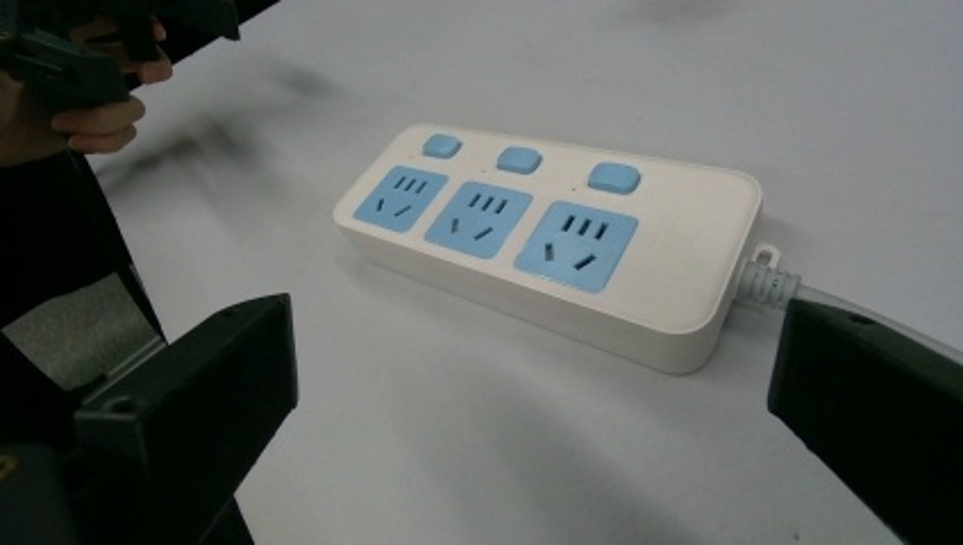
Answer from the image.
Q: What's the camera's distance to the power strip? Reply in plain English.
A: It's about 17.7 cm away.
Q: Give your best guess for how wide the power strip is. Reply in plain English.
A: I'd say 7.3 cm.
